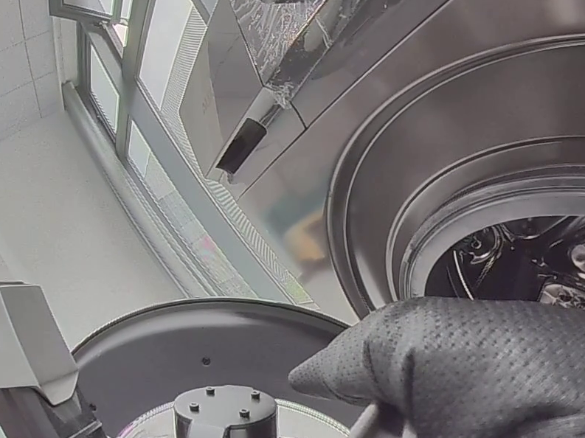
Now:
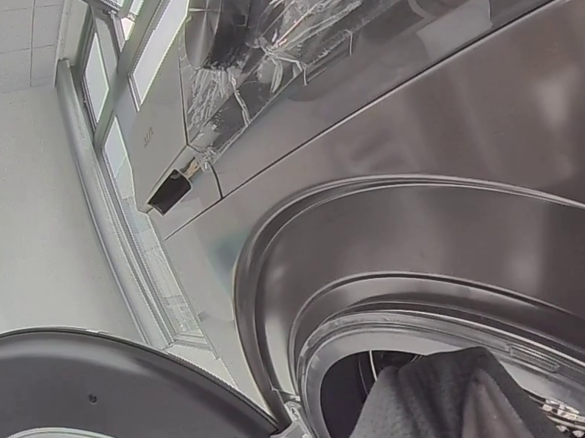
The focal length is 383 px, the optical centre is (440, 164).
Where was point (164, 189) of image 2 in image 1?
[235, 146]
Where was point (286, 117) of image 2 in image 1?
[371, 28]
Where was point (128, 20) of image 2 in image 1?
[121, 25]
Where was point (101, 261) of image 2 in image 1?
[152, 262]
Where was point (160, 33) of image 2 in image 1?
[157, 29]
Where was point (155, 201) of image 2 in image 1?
[224, 162]
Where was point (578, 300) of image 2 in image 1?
out of view
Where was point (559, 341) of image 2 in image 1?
out of view
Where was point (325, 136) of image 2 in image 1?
[417, 31]
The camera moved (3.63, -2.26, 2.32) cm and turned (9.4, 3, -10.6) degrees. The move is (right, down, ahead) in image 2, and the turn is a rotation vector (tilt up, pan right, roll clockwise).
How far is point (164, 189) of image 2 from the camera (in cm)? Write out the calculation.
In image 1: (235, 146)
Lens distortion: too large to triangulate
Estimated depth: about 27.3 cm
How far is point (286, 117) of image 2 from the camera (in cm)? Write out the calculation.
In image 1: (371, 28)
Lens distortion: too large to triangulate
Estimated depth: about 16.2 cm
